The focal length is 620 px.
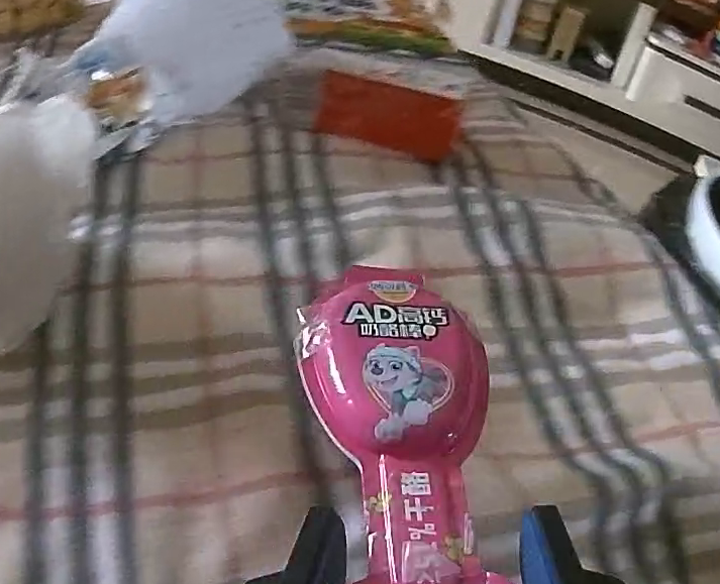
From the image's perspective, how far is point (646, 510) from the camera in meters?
0.161

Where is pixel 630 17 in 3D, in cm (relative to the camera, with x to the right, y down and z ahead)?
(73.1, -80.3, 152.7)

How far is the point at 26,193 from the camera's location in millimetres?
172

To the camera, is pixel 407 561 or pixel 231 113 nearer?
pixel 407 561

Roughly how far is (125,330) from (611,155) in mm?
1559

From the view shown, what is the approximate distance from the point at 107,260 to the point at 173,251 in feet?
0.077

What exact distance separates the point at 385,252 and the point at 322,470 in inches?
3.57

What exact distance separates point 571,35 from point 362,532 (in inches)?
67.42

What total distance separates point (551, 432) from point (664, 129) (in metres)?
1.617

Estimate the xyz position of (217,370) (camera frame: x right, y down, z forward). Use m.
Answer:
(-0.042, 0.022, 0.178)

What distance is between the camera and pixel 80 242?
208 millimetres

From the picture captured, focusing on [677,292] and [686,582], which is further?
[677,292]

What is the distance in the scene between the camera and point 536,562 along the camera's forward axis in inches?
3.78

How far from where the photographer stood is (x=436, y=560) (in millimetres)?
101

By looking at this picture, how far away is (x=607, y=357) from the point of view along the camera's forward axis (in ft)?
0.695

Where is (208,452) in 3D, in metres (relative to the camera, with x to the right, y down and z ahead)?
(-0.041, 0.042, 0.159)

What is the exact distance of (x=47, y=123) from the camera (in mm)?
176

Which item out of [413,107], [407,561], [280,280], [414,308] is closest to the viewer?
[407,561]

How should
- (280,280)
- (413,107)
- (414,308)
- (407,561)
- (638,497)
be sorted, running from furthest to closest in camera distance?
(413,107) → (280,280) → (638,497) → (414,308) → (407,561)

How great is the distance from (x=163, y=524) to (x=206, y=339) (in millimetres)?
61

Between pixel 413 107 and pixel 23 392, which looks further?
pixel 413 107

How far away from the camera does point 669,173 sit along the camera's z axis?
1.508 metres

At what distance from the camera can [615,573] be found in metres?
0.149
